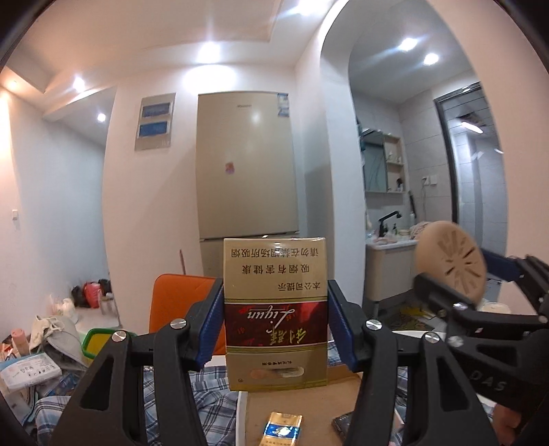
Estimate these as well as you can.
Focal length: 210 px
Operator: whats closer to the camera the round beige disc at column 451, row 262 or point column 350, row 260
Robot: the round beige disc at column 451, row 262
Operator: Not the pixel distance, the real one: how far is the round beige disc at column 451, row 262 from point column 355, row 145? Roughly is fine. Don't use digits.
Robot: one hundred thirty-four centimetres
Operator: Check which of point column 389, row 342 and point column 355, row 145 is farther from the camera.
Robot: point column 355, row 145
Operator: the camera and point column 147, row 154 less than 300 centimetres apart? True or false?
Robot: true
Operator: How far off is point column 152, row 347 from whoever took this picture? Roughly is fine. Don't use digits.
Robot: six centimetres
